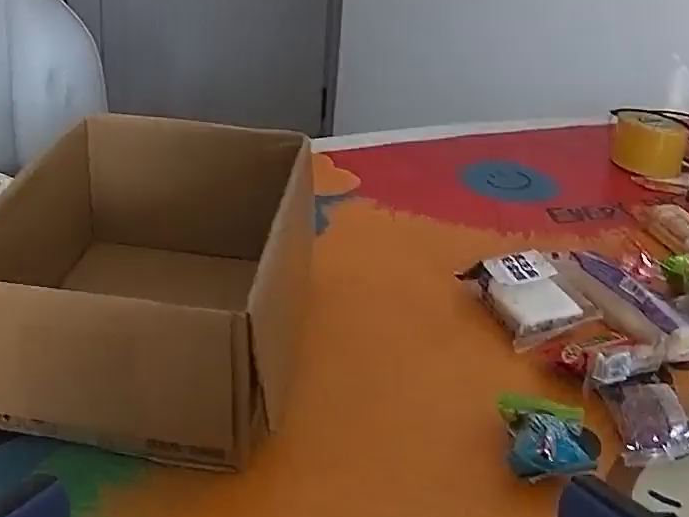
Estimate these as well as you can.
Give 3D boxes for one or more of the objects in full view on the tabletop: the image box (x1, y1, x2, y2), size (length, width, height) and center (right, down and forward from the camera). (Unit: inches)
- blue snack packet: [507, 412, 597, 480]; [1.8, 1.1, 1.2]; [4.2, 3.9, 14.4] in

